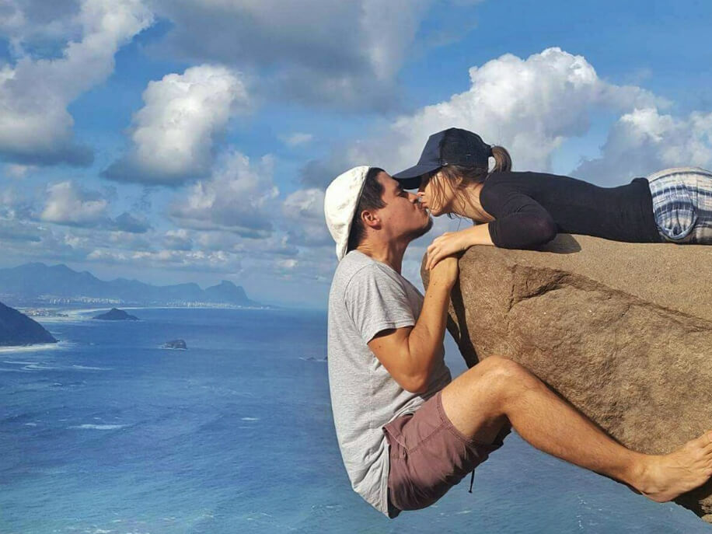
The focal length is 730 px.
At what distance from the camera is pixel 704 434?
376cm

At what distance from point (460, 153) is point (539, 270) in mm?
931

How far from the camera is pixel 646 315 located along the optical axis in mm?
3708

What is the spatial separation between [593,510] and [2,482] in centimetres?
5912

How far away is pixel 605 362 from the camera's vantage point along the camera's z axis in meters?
3.84

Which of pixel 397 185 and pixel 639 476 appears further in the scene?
pixel 397 185

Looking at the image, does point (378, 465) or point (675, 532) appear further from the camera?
point (675, 532)

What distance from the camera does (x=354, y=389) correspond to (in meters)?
4.07

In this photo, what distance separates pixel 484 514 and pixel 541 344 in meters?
72.7

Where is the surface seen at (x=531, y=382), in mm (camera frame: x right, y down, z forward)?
(861, 565, 3601)

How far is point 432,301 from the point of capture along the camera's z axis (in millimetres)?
3883

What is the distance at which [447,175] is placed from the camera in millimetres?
4364

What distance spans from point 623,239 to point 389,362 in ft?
5.47

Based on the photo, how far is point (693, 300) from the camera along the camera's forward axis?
369cm

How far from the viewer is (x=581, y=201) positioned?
4305mm

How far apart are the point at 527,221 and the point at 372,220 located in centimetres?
91

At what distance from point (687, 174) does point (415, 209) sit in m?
1.56

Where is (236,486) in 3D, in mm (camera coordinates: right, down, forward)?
(-12713, 23444, 77632)

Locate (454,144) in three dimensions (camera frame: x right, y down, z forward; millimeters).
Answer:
(588, -735, 4376)

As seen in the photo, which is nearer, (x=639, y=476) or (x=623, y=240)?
(x=639, y=476)

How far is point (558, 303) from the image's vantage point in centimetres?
387

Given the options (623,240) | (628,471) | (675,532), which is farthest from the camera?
(675,532)

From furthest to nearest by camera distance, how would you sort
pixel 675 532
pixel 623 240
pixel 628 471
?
pixel 675 532 > pixel 623 240 > pixel 628 471
